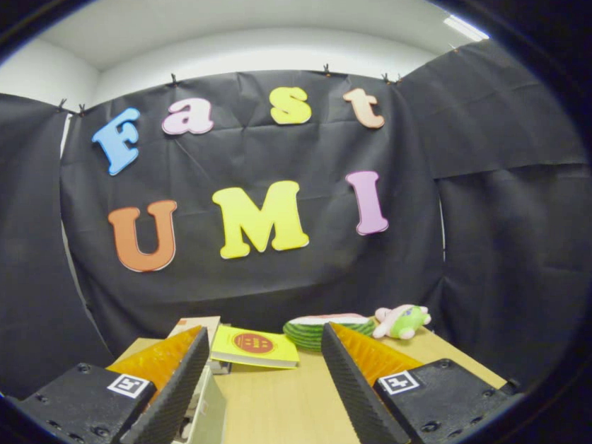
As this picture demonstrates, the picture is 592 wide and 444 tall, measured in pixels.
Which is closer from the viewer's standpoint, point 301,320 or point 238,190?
point 301,320

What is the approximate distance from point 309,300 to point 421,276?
1.996ft

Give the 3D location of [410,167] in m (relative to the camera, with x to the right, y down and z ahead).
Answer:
(0.591, -0.324, 1.060)

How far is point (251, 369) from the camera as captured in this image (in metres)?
0.576

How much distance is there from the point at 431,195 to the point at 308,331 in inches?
37.84

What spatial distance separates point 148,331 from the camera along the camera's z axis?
0.783 metres

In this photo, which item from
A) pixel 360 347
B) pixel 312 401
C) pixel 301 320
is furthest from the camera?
pixel 301 320

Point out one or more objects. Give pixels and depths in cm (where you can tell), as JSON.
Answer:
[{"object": "yellow booklet", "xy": [255, 346], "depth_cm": 61.4}, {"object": "light wooden table", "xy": [276, 417]}]

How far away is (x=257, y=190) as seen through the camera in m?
0.967

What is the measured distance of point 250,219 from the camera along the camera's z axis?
3.109ft

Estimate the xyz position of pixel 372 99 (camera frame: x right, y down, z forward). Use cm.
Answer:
(44.7, -78.3, 106.9)

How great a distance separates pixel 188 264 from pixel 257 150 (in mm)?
645

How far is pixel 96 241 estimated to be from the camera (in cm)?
78.0

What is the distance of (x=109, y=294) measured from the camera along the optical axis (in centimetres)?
75.5

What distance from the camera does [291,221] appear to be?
38.29 inches

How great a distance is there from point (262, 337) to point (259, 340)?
0.082ft

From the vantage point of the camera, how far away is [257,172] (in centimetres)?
97.6

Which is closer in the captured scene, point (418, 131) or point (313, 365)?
point (313, 365)
